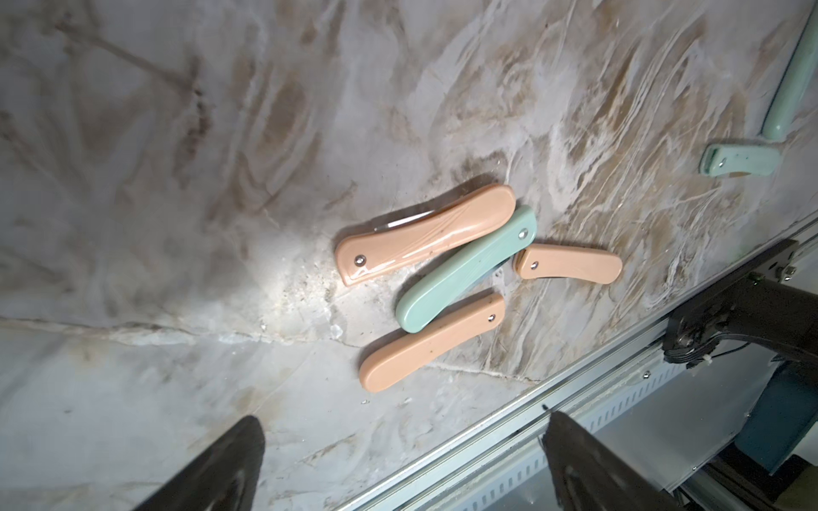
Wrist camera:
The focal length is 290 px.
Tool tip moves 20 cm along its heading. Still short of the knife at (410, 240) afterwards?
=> no
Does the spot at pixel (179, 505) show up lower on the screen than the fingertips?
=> yes
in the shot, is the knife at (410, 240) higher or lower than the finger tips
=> higher
